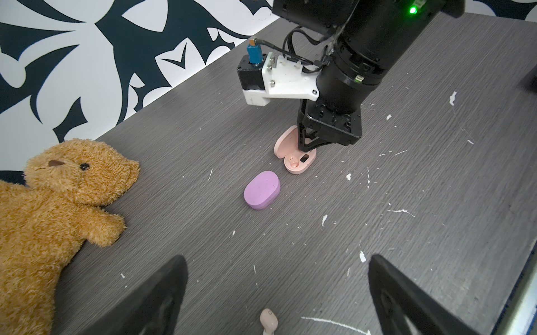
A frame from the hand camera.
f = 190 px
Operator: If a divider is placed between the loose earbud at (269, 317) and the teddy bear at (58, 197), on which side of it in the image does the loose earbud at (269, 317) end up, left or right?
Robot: right
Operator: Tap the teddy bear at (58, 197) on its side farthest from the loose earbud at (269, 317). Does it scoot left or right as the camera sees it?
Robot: right
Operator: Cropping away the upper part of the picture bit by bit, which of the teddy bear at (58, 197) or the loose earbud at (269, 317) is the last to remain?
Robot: the loose earbud
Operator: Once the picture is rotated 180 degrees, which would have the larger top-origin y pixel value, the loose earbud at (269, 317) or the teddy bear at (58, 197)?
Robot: the teddy bear
